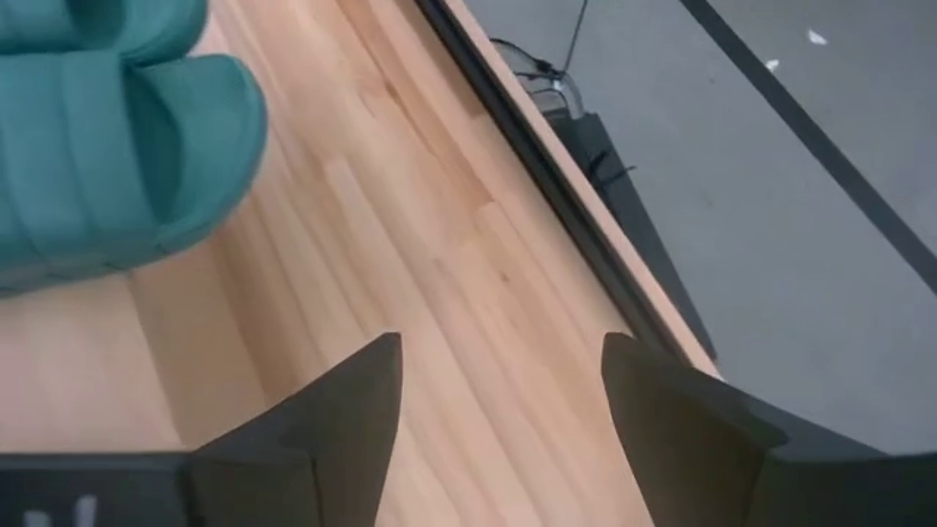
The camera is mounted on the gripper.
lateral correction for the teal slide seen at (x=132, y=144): left
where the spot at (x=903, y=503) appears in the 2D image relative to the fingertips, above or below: below
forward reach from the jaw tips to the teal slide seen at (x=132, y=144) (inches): 4.9
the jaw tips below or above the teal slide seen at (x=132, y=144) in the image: below
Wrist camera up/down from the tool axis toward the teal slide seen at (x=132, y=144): up
